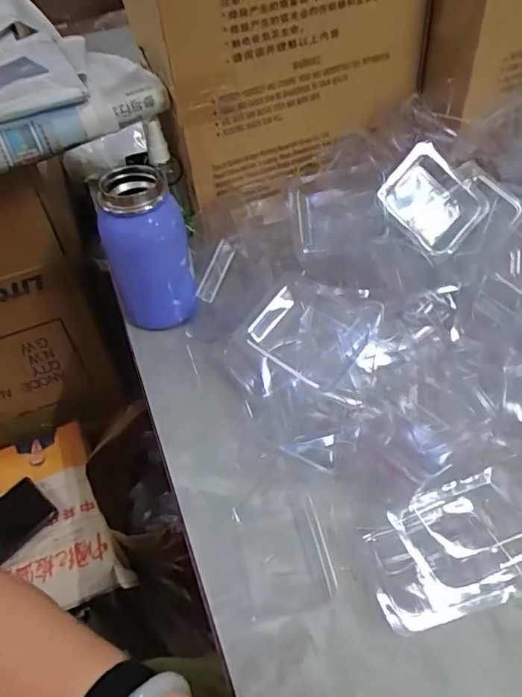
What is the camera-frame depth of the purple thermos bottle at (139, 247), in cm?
48.1
